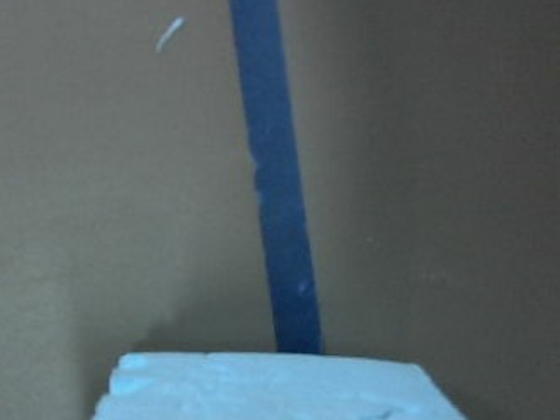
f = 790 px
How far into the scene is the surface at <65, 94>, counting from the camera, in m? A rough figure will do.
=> Approx. 0.17m
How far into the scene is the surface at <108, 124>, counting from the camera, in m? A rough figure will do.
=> Approx. 0.17m
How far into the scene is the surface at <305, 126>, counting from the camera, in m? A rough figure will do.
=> Approx. 0.17m
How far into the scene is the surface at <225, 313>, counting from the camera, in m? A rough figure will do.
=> Approx. 0.17m
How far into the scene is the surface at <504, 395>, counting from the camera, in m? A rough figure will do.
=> Approx. 0.18m
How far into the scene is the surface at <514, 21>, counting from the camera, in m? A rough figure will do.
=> Approx. 0.17m
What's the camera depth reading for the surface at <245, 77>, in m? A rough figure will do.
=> Approx. 0.17m
